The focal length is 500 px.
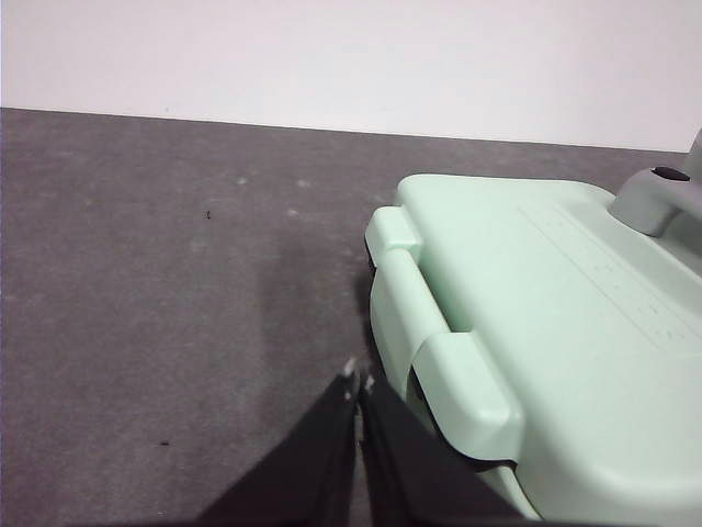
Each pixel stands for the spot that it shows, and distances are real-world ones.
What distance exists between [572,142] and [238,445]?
0.73 m

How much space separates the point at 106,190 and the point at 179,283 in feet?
0.56

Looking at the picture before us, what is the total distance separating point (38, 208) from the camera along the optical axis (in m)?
0.42

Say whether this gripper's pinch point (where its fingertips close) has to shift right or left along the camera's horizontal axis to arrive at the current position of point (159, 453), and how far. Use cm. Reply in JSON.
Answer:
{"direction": "left", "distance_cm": 9.6}

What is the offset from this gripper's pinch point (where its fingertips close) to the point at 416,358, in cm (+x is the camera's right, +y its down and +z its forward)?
(2.4, 1.2, 9.7)

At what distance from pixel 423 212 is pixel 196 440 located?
17.8 cm

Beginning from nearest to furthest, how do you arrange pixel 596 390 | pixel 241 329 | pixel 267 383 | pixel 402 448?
1. pixel 402 448
2. pixel 596 390
3. pixel 267 383
4. pixel 241 329

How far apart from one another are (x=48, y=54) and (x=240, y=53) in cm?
22.3

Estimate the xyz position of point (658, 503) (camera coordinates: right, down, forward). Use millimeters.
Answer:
(90, 72, 151)

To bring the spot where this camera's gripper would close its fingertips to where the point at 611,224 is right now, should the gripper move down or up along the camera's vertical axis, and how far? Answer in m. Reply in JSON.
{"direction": "up", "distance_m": 0.054}

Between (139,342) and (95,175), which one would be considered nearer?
(139,342)

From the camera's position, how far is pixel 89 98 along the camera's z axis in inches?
24.69

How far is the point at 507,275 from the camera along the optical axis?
24.7 cm

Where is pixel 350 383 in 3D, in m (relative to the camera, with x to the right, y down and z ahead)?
(-0.002, 0.026, 0.107)

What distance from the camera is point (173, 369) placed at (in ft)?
0.93

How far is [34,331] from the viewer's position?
0.970ft

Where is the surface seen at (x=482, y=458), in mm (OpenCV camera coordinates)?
(45, 71, 183)

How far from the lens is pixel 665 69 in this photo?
75.6 centimetres

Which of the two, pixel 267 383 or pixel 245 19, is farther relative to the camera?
pixel 245 19

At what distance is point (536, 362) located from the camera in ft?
0.63

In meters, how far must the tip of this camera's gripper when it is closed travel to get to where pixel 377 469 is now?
0.03

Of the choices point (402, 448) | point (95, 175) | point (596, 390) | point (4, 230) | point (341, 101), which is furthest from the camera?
point (341, 101)

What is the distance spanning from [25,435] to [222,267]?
170 millimetres

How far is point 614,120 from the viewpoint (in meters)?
0.79

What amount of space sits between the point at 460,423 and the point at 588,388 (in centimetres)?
4.9

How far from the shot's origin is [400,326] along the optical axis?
24.3 centimetres
